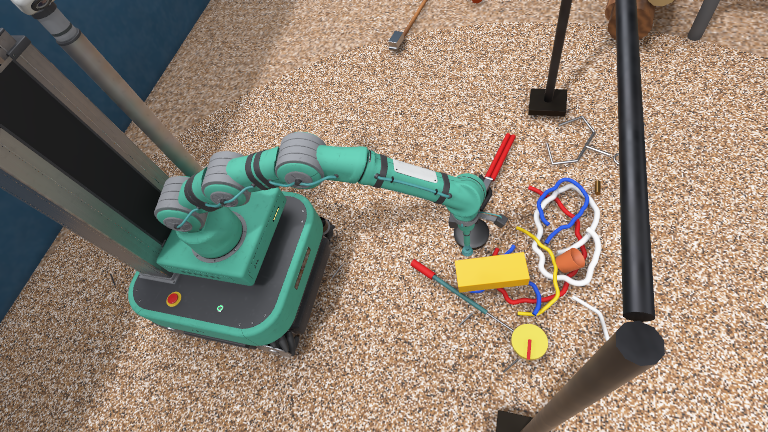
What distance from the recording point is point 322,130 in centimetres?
194.8

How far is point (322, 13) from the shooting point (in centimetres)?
239.3

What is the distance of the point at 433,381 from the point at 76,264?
5.039 ft

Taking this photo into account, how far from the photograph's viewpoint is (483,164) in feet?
5.577

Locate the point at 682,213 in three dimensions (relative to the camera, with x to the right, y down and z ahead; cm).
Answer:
(99.2, -0.8, 145.6)

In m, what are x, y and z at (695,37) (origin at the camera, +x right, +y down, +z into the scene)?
(1.285, -0.736, 1.807)

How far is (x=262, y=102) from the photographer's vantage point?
2115 mm

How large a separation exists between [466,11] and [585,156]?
1.024 meters

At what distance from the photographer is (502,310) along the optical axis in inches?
55.22

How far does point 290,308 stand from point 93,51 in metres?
0.811

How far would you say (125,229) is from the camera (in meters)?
1.175

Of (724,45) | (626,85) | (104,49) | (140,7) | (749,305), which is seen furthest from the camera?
(140,7)

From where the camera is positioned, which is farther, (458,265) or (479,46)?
(479,46)

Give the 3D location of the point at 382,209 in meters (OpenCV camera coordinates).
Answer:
(-0.006, -0.025, 1.680)

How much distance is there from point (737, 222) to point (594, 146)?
506 millimetres

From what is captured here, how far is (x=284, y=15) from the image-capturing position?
2.448 meters

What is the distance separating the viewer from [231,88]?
221.0cm

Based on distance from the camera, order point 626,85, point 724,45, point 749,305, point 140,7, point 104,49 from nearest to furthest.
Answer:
point 626,85, point 749,305, point 724,45, point 104,49, point 140,7

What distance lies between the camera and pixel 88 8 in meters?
1.940

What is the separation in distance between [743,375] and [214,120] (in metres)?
2.208

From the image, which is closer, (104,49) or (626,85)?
(626,85)

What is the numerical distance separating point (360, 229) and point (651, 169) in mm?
1067

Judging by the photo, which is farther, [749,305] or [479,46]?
[479,46]
